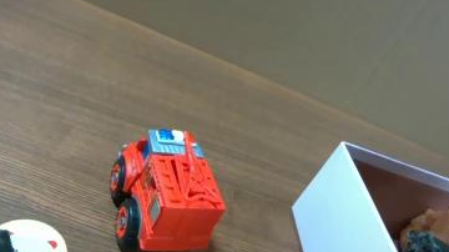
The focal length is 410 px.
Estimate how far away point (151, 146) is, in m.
0.286
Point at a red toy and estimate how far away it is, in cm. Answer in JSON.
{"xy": [165, 191], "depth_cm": 25.7}
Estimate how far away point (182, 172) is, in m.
0.274
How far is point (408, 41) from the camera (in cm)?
59.5
